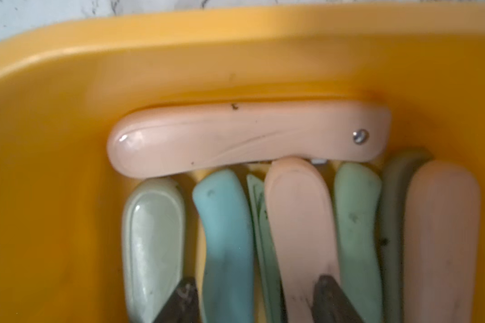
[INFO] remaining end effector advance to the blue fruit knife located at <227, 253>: 1.4 cm
